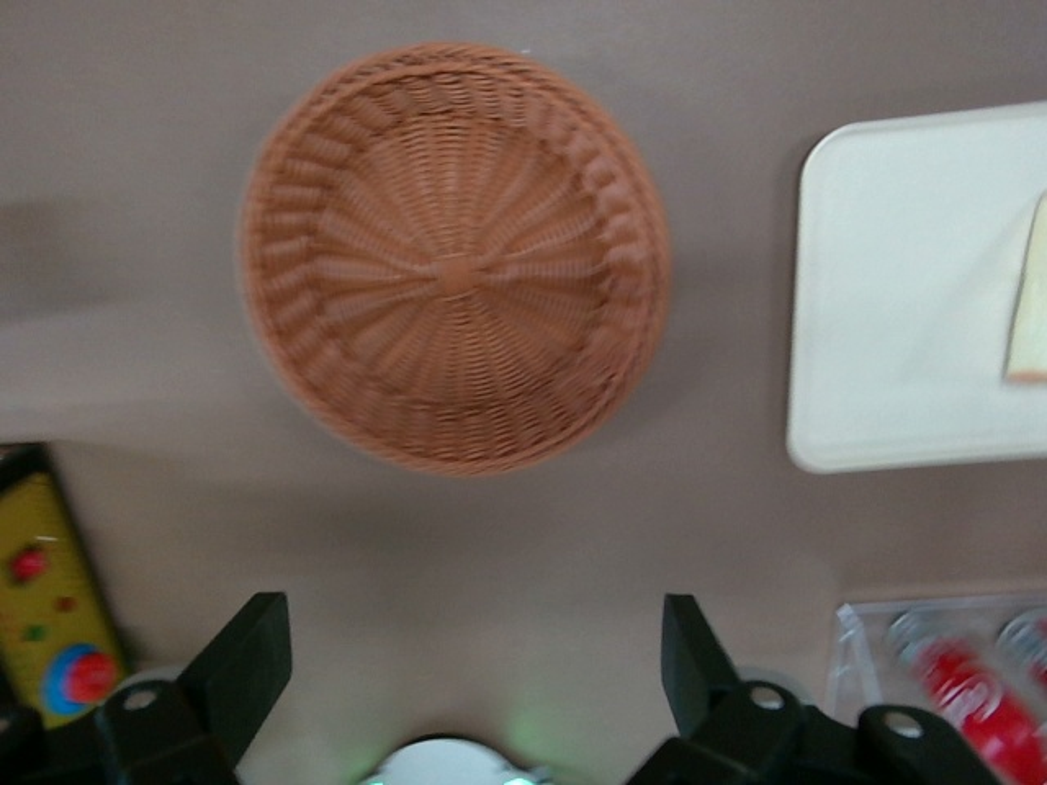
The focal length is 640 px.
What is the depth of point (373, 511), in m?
0.565
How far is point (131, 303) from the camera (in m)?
0.502
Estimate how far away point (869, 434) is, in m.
0.521
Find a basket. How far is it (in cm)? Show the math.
Location: (455, 241)
Endpoints: (454, 44), (454, 475)
Apparent size = 475 − 44 = 431 px
Real size ≈ 29.0 cm
Depth = focal length × real size ÷ apparent size = 640 × 29.0 ÷ 431 = 43.1 cm
